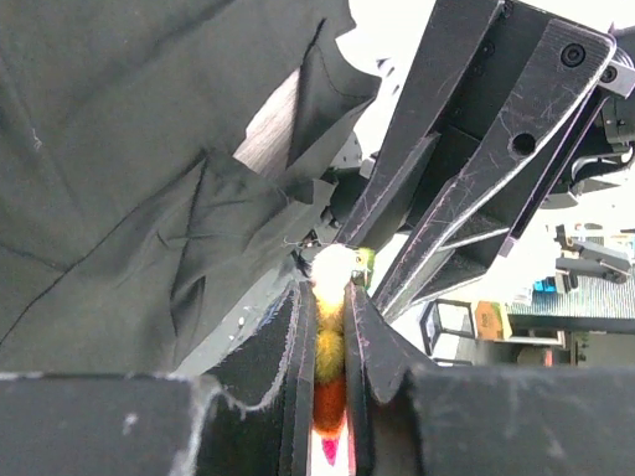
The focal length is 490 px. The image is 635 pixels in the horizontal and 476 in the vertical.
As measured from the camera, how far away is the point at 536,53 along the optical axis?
0.16 m

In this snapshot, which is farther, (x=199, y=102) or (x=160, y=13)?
(x=199, y=102)

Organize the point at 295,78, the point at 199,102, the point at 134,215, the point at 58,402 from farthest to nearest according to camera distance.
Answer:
the point at 295,78 > the point at 199,102 > the point at 134,215 > the point at 58,402

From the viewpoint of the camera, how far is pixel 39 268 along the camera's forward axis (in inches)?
10.20

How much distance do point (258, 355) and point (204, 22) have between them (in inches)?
13.56

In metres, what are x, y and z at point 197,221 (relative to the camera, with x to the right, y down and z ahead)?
(-0.085, -0.012, 0.350)

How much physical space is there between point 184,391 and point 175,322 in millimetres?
313

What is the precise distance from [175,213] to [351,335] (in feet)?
0.86

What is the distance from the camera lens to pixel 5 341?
0.805ft

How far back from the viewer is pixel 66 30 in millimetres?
279

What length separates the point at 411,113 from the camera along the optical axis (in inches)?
6.80

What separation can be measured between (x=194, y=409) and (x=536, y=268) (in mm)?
905

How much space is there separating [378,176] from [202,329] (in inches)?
8.74

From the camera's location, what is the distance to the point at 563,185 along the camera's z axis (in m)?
0.29

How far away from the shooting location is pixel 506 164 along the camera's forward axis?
15.8 centimetres

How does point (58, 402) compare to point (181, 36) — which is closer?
point (58, 402)

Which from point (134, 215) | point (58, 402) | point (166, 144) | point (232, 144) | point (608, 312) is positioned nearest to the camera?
point (58, 402)

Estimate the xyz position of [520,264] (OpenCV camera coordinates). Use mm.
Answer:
(360, 47, 849)

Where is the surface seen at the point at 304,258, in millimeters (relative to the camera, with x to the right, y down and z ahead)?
(-12, 19, 469)

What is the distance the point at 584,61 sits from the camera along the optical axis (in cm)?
15.1

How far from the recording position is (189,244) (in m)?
0.34

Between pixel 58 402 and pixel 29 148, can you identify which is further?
pixel 29 148

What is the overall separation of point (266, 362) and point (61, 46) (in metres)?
0.27
